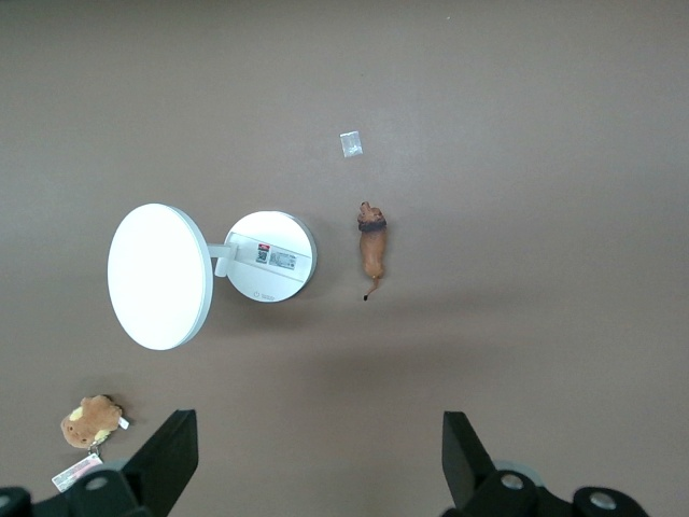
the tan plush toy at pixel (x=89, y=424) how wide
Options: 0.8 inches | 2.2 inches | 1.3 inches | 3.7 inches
2.2 inches
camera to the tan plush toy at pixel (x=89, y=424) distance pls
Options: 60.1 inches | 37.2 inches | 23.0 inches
23.0 inches
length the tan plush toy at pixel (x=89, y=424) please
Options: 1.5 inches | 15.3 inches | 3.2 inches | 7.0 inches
3.2 inches
